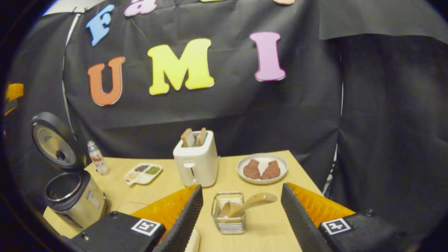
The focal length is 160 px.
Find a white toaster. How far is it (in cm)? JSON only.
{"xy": [196, 158], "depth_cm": 49.1}
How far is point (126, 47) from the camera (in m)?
0.65
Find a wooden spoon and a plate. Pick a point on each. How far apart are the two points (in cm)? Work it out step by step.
Wooden spoon: pixel (231, 211), depth ~ 32.7 cm
Plate: pixel (262, 157), depth ~ 68.5 cm
Gap across the image ~ 13.6 cm
Depth gap = 68.5 - 32.7 = 35.8 cm
Straight-line distance = sqrt(gap across the image**2 + depth gap**2) = sqrt(13.6**2 + 35.8**2) = 38.3 cm
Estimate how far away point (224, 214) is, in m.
0.33
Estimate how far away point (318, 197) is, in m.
0.10
